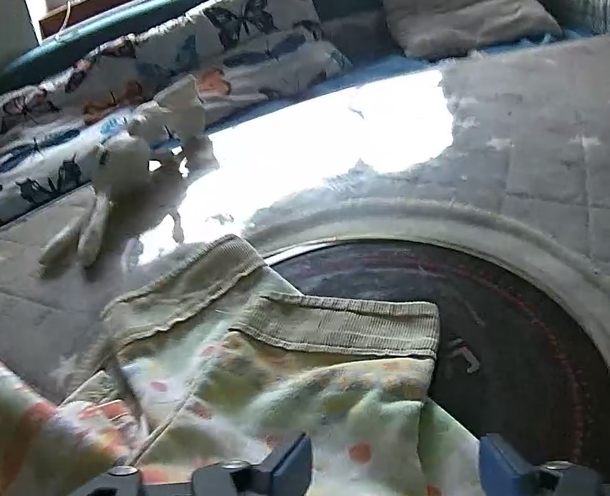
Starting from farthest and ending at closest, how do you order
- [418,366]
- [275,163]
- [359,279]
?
[275,163]
[359,279]
[418,366]

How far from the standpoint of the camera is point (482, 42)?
150.8 centimetres

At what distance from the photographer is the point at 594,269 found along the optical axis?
235 millimetres

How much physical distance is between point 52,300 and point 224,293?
139 millimetres

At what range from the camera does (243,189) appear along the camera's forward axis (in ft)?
1.211

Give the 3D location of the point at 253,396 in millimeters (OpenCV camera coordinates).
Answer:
(-24, 64, 216)

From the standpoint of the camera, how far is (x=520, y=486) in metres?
0.086

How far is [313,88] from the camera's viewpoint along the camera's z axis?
1.459m

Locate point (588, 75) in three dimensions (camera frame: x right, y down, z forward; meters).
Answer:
(0.283, -0.192, 0.446)

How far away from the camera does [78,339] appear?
280mm

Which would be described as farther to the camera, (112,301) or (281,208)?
(281,208)

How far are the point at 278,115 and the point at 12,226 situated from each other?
280mm

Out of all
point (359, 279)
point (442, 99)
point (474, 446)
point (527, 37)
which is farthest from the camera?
point (527, 37)

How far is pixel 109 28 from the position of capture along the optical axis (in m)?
1.432

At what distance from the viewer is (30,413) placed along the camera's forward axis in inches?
6.98

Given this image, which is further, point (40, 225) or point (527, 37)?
point (527, 37)

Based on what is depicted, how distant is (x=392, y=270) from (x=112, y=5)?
5.959 ft

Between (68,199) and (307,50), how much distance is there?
4.050 feet

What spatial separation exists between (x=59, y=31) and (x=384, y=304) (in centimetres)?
181.2

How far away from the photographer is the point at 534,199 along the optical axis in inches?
11.50

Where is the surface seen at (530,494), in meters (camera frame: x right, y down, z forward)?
(0.043, 0.048, 0.083)

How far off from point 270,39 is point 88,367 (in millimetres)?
1439

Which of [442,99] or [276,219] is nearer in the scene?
[276,219]
